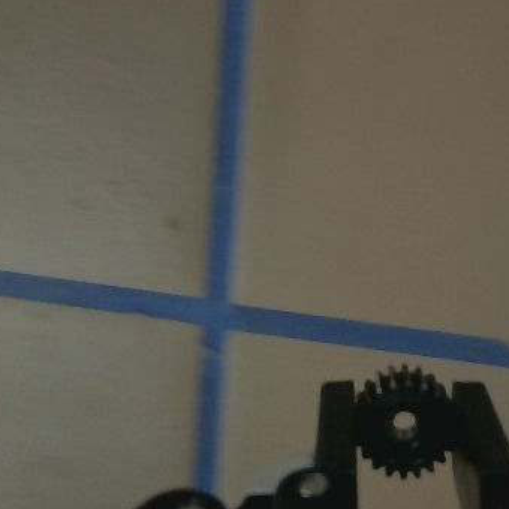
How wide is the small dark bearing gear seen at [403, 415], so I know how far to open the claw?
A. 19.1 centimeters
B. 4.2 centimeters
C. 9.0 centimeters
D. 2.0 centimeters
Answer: D.
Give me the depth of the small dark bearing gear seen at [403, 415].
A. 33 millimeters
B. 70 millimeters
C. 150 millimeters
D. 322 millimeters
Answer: C.
